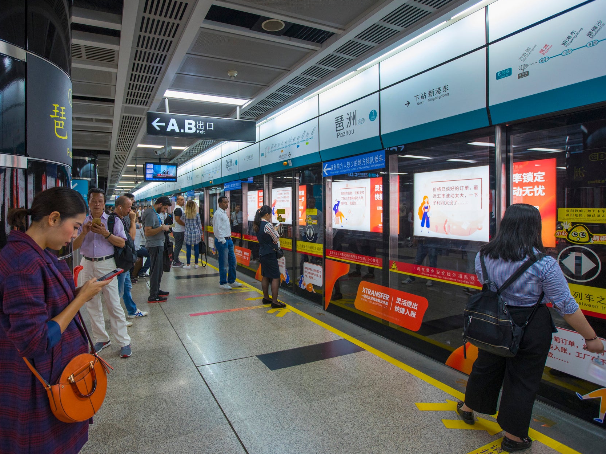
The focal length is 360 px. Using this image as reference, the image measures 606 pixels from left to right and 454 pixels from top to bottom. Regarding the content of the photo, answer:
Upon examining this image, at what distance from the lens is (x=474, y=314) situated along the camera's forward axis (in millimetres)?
2346

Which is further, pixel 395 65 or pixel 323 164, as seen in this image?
pixel 323 164

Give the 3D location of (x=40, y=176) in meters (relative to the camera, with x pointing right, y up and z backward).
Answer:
(-1.58, 0.31, -2.16)

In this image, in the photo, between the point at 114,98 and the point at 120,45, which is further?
the point at 114,98

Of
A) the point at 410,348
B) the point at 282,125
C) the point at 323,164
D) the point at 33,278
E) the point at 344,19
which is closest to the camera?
the point at 33,278

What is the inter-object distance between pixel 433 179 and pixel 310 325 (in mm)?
2507

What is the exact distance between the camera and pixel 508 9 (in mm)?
2970

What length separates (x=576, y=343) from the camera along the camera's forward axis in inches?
105

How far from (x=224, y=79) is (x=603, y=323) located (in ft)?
16.6

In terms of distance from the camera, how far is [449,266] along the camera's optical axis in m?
3.63

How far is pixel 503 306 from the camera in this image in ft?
7.43

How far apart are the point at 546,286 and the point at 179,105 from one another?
628 cm

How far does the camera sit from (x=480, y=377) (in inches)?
99.5

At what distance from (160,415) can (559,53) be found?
4.05 meters

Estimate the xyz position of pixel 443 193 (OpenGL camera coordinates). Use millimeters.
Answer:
(1466, 348, -3743)

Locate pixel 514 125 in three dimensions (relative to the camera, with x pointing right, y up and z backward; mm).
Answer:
(1792, 867, -3017)

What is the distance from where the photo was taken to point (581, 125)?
103 inches

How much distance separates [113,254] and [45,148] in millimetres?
1957

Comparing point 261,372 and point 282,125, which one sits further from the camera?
point 282,125

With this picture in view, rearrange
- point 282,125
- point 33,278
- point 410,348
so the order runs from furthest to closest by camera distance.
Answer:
point 282,125 → point 410,348 → point 33,278

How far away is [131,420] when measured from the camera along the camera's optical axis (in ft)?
8.93

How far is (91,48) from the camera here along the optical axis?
4108 mm

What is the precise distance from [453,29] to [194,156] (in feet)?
37.8
